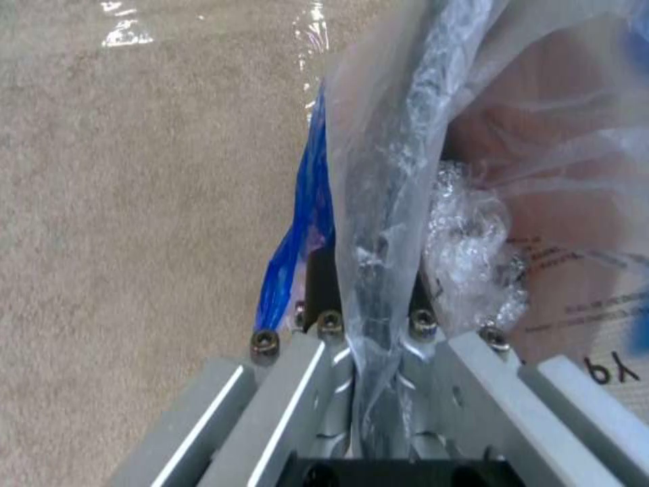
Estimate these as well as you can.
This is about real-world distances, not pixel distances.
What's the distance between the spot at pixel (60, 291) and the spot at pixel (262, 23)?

354 mm

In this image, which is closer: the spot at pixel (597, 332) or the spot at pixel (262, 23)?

the spot at pixel (597, 332)

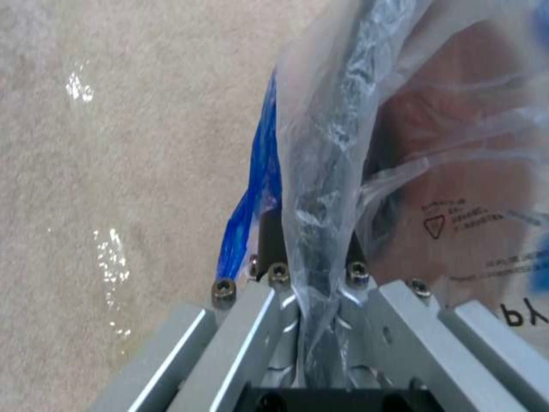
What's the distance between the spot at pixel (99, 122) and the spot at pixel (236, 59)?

223 mm

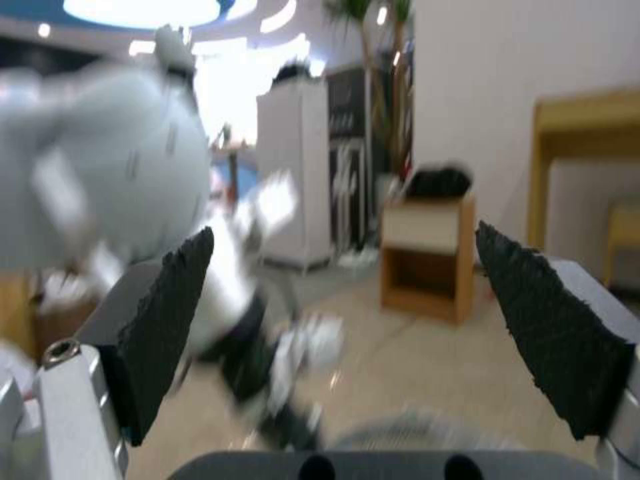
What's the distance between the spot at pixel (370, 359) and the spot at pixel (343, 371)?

129 mm

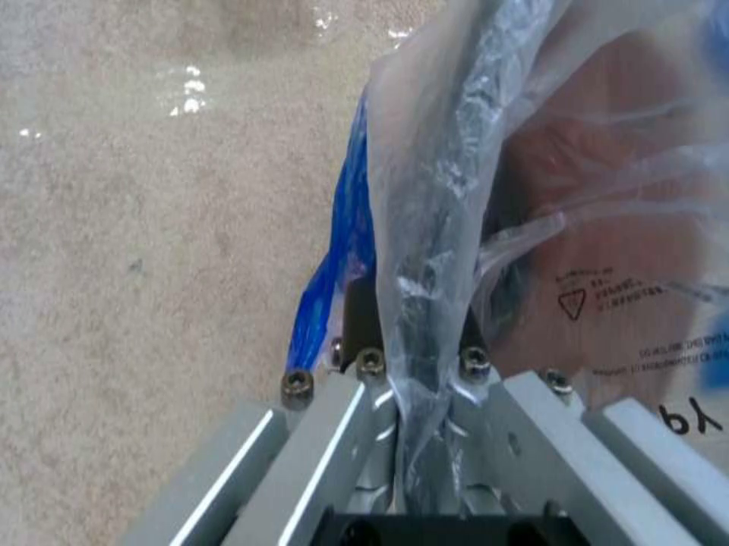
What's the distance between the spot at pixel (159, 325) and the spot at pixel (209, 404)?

80 mm

